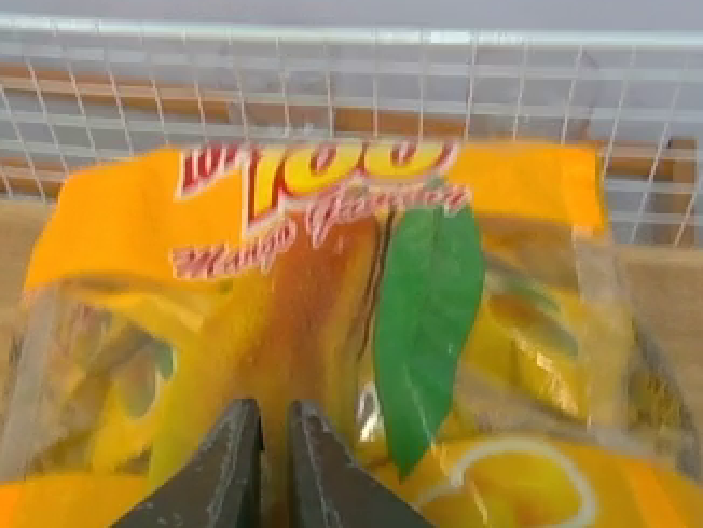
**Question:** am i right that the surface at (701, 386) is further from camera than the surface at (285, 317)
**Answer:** yes

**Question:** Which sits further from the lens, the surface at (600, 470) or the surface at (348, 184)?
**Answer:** surface at (348, 184)

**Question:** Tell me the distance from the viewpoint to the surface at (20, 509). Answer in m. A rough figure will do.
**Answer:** 0.15

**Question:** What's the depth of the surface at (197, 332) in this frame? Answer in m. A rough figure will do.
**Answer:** 0.17

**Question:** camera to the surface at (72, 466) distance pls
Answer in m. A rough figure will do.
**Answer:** 0.15

